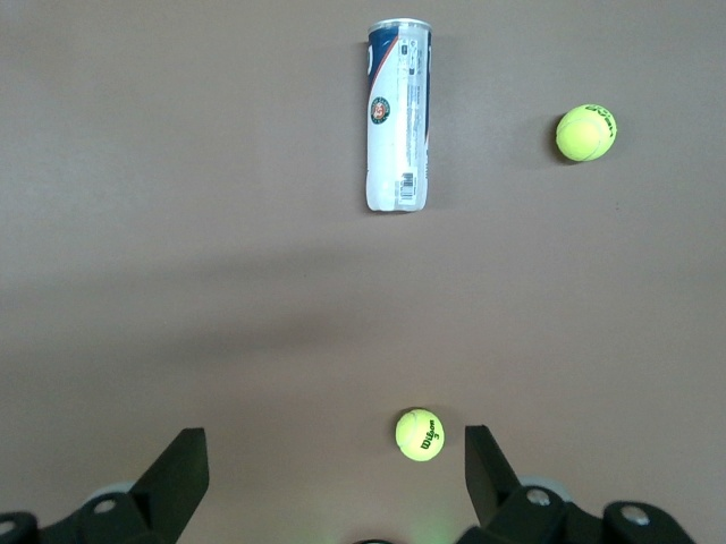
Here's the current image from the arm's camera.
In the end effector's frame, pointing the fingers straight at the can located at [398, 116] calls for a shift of 52mm right and 199mm up.
